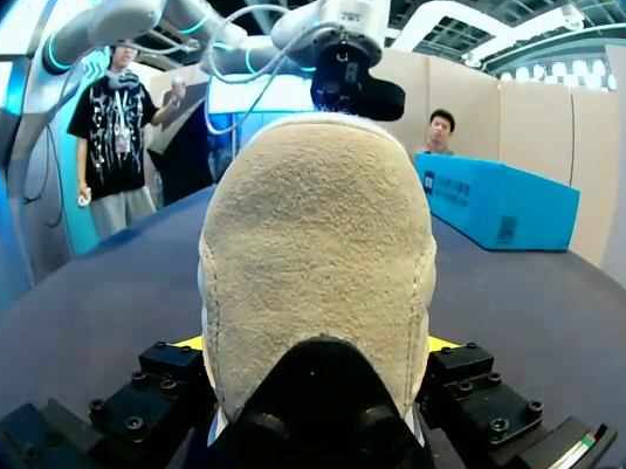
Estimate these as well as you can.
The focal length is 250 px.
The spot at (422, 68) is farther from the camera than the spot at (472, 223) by 122.6cm.
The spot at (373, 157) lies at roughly 6.7cm from the camera.
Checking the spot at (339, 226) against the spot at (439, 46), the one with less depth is the spot at (339, 226).
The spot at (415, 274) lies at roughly 6.9cm from the camera.
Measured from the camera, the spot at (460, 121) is 171.9cm away.
